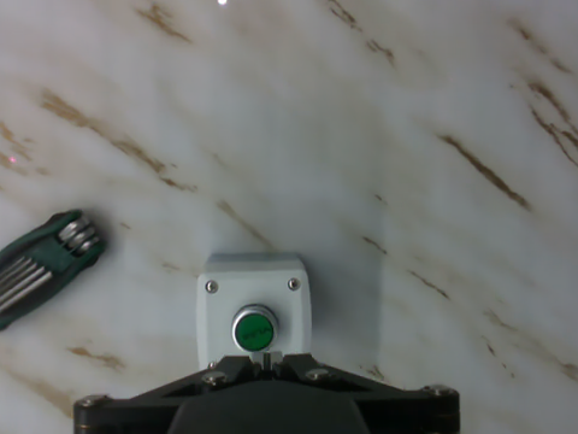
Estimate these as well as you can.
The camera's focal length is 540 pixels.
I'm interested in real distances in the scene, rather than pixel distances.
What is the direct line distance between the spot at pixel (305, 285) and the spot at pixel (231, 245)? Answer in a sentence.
The Euclidean distance from the spot at pixel (305, 285) to the spot at pixel (231, 245) measures 83 millimetres.

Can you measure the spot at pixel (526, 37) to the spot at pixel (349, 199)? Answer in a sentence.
In the real scene, the spot at pixel (526, 37) and the spot at pixel (349, 199) are separated by 173 millimetres, point to point.

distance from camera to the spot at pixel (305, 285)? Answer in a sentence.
The camera sees the spot at pixel (305, 285) at a depth of 340 millimetres.

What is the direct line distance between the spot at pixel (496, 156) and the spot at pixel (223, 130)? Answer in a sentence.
distance from the spot at pixel (496, 156) to the spot at pixel (223, 130) is roughly 203 millimetres

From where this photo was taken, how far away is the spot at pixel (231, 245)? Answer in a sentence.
The spot at pixel (231, 245) is at a depth of 401 millimetres.

